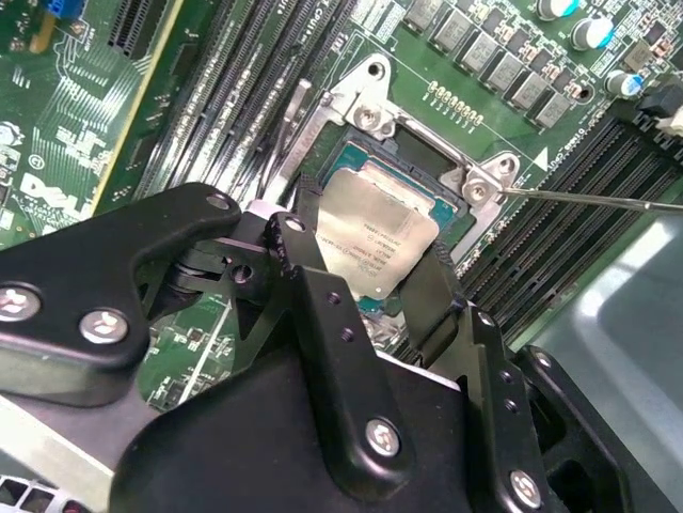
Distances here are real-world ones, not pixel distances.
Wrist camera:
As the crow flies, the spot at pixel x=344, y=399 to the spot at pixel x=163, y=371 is 6.0 in.
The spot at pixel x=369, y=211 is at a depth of 5.7 in.
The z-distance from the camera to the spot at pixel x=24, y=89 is 5.4 in.
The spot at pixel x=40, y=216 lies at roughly 6.2 in from the camera.
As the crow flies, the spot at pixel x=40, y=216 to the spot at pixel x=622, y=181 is 8.4 in.
